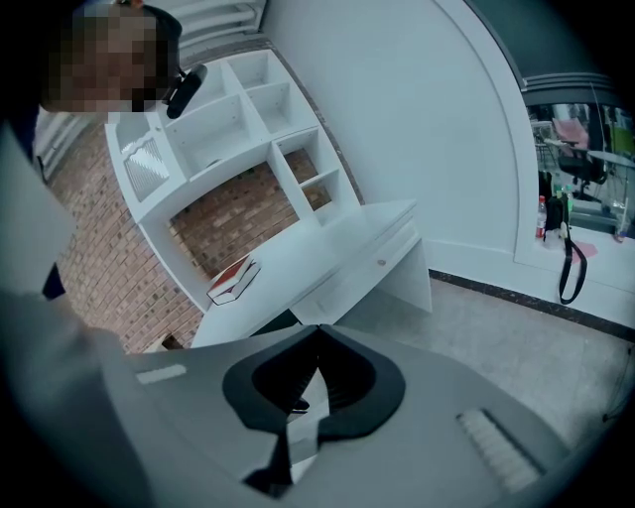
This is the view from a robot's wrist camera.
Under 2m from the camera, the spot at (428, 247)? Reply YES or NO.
YES
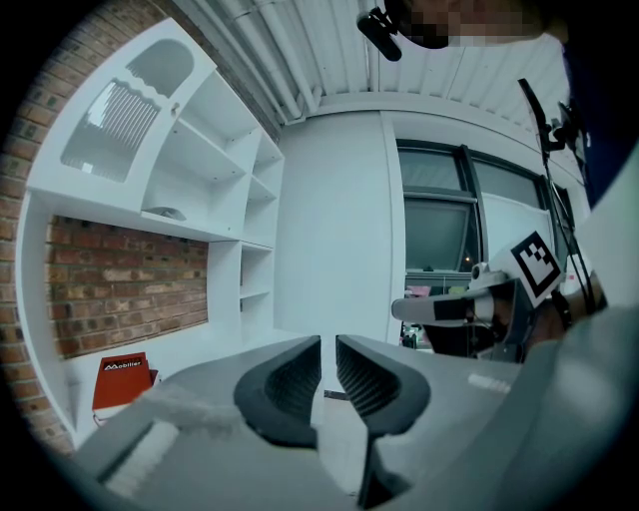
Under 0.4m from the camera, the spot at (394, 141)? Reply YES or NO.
NO
